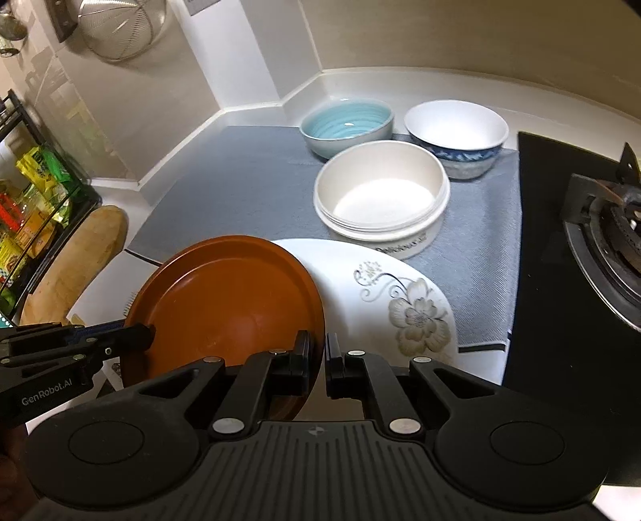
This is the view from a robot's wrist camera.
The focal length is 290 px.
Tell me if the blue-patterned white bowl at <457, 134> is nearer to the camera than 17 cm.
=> no
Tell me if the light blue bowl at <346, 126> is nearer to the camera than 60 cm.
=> yes
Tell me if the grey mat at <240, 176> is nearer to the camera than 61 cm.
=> yes
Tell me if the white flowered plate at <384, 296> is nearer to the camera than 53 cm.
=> yes
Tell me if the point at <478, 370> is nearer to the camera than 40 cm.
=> yes
